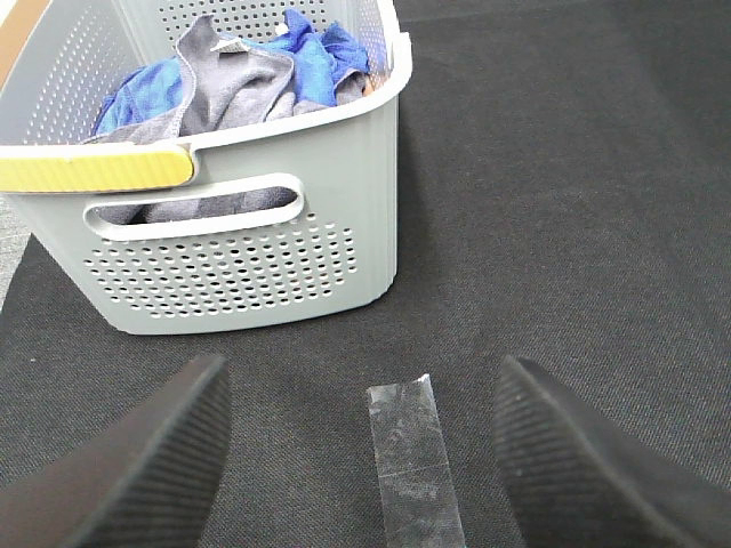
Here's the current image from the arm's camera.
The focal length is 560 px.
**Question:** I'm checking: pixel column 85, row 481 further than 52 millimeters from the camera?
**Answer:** Yes

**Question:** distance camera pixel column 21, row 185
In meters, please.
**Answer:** 0.285 meters

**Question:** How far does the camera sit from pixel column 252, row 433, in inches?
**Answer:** 14.8 inches

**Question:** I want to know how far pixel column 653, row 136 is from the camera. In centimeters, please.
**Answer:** 53.7 centimeters

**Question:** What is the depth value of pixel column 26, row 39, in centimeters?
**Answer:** 40.8 centimeters

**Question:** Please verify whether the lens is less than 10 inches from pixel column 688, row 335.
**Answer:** No

